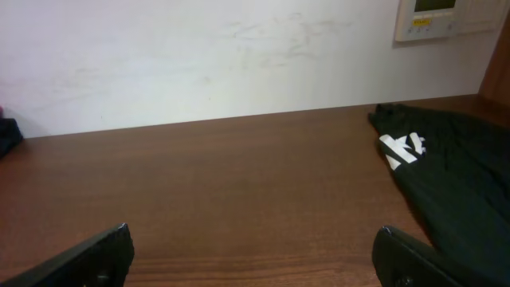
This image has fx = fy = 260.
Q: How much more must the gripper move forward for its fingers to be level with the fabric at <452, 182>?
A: Looks like 0.228 metres.
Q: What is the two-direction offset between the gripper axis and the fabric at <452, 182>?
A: It's 0.273 metres to the right and 0.125 metres down.
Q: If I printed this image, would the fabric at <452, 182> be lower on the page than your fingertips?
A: No.
